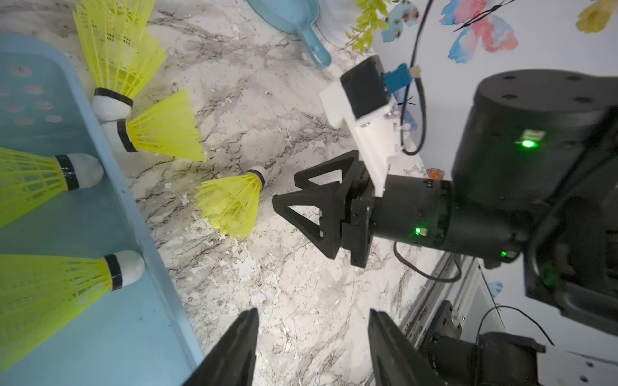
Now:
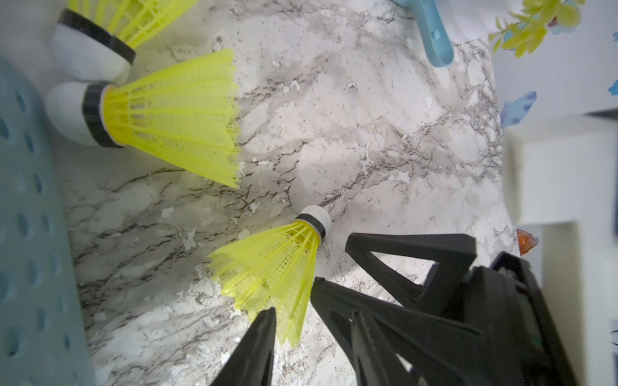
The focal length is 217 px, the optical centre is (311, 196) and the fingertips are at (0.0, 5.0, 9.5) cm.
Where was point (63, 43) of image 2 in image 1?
[100, 104]
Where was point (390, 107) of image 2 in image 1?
[299, 101]
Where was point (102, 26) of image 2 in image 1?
[117, 91]
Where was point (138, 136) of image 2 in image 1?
[148, 141]
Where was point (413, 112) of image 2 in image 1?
[317, 101]
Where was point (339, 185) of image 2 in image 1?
[273, 156]
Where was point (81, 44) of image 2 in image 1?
[109, 103]
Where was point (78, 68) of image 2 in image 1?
[109, 115]
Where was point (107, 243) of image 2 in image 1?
[139, 205]
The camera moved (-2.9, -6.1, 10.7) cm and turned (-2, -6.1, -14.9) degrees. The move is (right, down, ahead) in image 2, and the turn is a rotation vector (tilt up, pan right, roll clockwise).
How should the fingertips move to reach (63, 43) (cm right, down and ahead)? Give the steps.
Match in image 1: (100, 104)
Lens distortion: small
Corrected for the turn = (100, 104) rotated by (2, 6.1, 14.9) degrees = (166, 58)
Shift in x = 166 - 63 = 103 px
Pixels from centre = 166 - 311 = -145 px
Depth = (focal length * move right - pixels from centre * move ahead) / shift = (217 * (-2.9) - (-145) * 10.7) / 103 = (-629.3 - (-1551.5)) / 103 = 922.2 / 103 = 9.0 cm
Right of the camera ~ -10.3 cm
Down from the camera ~ -5.9 cm
From the fingertips = (right, down, depth) - fingertips = (-10.3, -5.9, 9.0) - (0.0, 5.0, 9.5) = (-10.3, -10.9, -0.5) cm
Would closing now pinch that exact spot? no
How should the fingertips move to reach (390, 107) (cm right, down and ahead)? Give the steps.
Match in image 1: (299, 101)
Lens distortion: small
Corrected for the turn = (299, 101) rotated by (2, 6.1, 14.9) degrees = (348, 94)
Shift in x = 348 - 390 = -42 px
Pixels from centre = 348 - 311 = 37 px
Depth = (focal length * move right - pixels from centre * move ahead) / shift = (217 * (-2.9) - 37 * 10.7) / (-42) = (-629.3 - 395.9) / (-42) = -1025.2 / (-42) = 24.4 cm
Right of the camera ~ 8.8 cm
Down from the camera ~ -9.3 cm
From the fingertips = (right, down, depth) - fingertips = (8.8, -9.3, 24.4) - (0.0, 5.0, 9.5) = (8.8, -14.3, 14.9) cm
Would closing now pinch that exact spot? no
